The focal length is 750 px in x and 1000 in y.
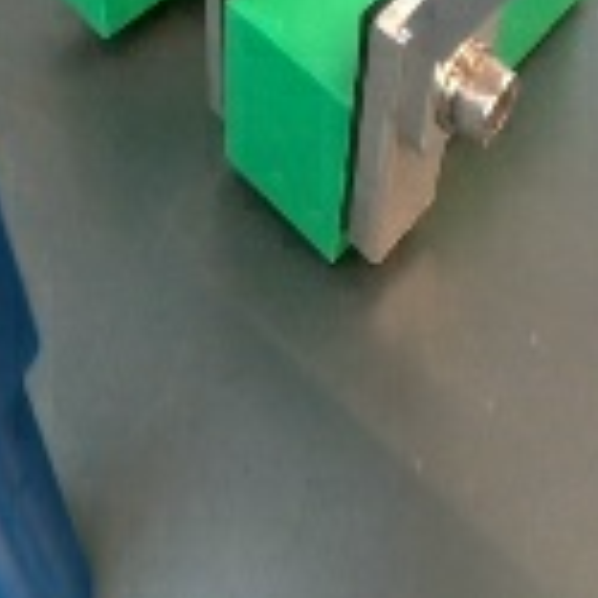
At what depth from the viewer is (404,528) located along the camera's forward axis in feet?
0.39

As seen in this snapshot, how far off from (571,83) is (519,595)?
0.327ft

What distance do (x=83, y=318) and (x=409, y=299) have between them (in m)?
0.06

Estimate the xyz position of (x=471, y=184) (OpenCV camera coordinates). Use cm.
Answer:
(3.6, -1.8, 16.0)

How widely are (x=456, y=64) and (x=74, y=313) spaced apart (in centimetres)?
7.7

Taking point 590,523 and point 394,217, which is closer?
point 590,523

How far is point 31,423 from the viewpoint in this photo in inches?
3.41

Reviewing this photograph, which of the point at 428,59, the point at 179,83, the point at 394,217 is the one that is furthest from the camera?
the point at 179,83

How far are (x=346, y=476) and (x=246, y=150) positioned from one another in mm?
55

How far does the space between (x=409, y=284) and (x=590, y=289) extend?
0.114 feet

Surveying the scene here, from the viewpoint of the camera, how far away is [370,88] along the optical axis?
127 mm

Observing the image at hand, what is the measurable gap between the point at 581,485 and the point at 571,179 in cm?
5.7

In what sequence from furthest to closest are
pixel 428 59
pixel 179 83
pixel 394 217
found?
1. pixel 179 83
2. pixel 394 217
3. pixel 428 59

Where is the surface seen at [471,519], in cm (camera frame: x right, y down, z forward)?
(2.7, 2.6, 12.1)

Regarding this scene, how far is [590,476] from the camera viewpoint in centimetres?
12.5

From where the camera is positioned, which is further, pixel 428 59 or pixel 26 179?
pixel 26 179

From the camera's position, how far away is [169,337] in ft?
0.45

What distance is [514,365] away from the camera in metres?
0.14

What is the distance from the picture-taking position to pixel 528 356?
0.450ft

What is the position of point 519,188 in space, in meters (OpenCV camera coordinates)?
(0.046, -0.017, 0.159)

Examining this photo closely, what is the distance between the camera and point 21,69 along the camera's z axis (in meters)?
0.18

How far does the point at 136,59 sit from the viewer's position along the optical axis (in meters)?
0.18
